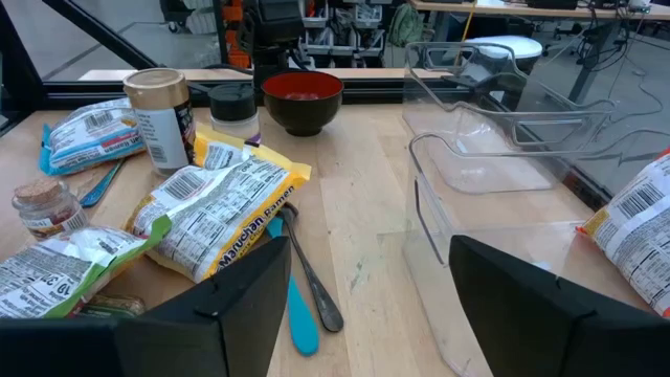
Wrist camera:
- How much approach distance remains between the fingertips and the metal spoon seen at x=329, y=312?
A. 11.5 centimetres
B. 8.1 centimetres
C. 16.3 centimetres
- A
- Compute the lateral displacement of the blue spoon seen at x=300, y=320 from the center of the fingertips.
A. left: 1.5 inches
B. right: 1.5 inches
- A
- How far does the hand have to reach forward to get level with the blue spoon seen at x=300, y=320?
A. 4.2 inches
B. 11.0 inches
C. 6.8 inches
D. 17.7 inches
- A
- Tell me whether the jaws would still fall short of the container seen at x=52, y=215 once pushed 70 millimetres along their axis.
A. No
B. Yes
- B
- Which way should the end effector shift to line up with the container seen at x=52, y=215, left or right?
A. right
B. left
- B
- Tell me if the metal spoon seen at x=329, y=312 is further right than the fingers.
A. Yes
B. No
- B
